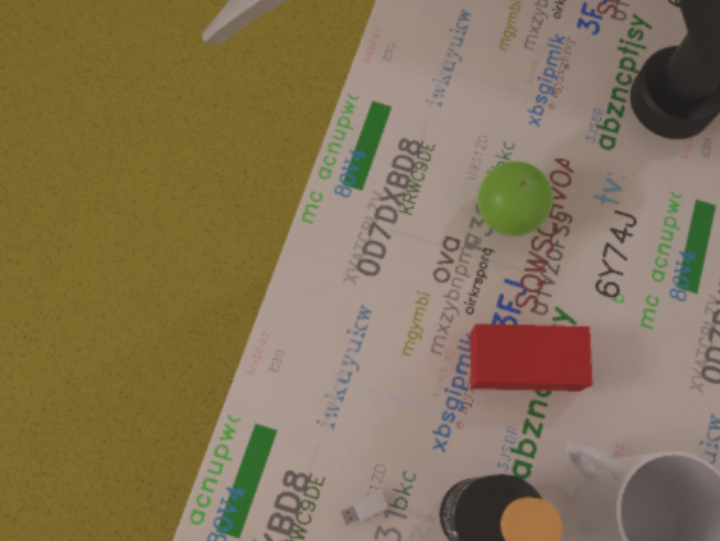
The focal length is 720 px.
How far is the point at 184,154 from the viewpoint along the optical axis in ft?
5.62

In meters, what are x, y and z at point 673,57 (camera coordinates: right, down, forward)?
(0.283, -0.192, 0.644)

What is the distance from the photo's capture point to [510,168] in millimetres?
625

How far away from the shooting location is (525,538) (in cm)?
37.1

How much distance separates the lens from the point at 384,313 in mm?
647

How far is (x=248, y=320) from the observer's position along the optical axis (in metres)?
1.59

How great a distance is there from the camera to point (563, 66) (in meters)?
0.72

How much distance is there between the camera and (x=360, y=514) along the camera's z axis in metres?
0.58

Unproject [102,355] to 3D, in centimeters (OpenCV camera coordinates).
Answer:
(-54.8, 18.4, 157.3)

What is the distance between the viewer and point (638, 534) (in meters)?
0.58

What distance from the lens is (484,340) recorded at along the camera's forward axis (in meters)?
0.60

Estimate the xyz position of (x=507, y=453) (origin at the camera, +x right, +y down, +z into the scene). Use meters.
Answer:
(0.127, 0.157, 0.608)
